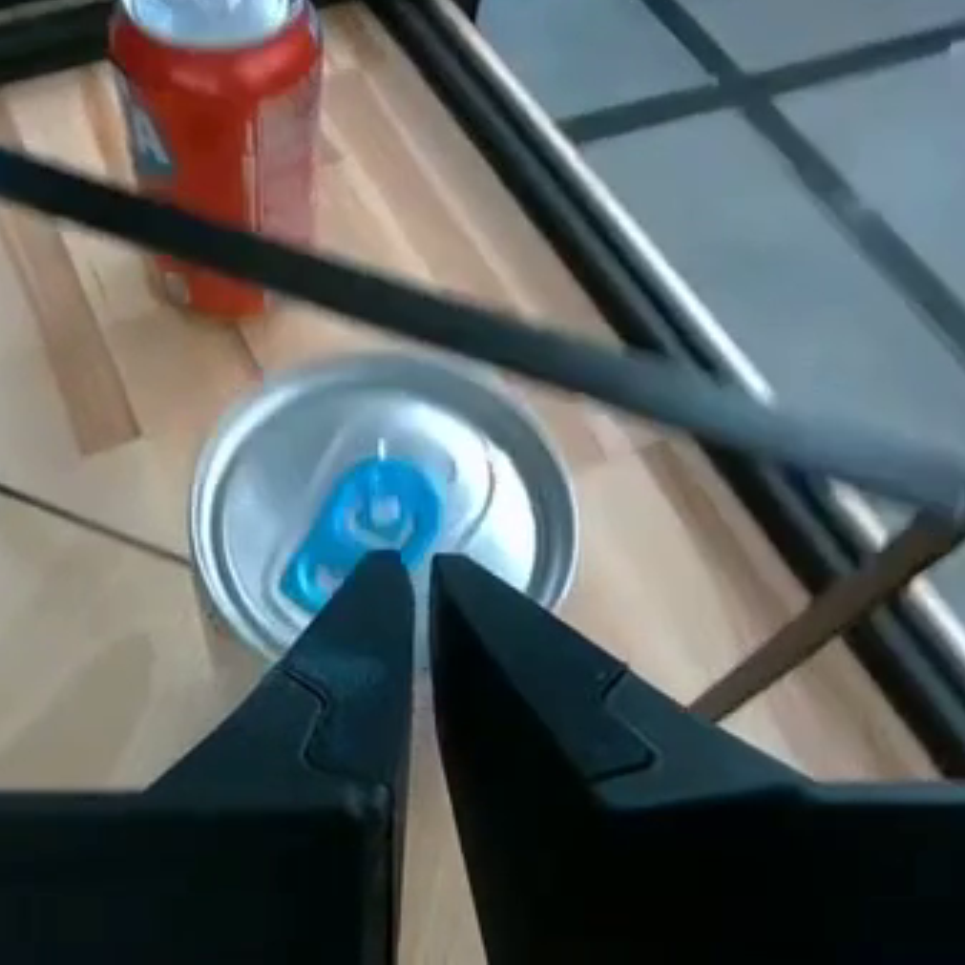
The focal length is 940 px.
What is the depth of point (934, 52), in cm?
186.5
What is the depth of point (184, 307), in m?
0.367
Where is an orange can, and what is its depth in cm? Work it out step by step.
Position in the image: (213, 35)
Endpoints: (118, 81), (319, 91)
Size in the image = √((319 - 118)² + (91 - 81)²) = 201 px
Real size ≈ 6.0 cm
Depth = focal length · real size / size in the image = 940 · 6.0 / 201 = 28.1 cm
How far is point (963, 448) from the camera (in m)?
1.370
